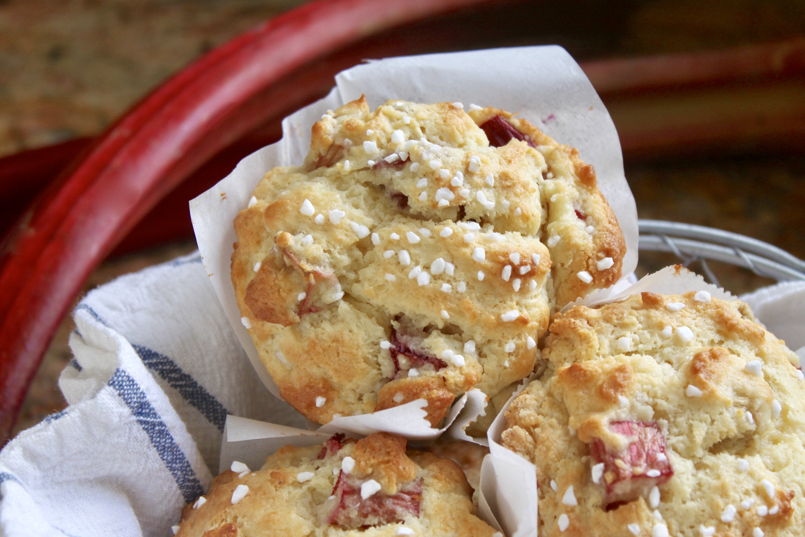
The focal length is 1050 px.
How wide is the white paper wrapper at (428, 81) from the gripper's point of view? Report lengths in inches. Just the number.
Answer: 4
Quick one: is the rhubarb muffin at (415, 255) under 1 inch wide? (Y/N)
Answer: N.
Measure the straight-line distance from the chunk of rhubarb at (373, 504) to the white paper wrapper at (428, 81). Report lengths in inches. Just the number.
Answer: 4
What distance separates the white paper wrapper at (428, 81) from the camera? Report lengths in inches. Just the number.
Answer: 10
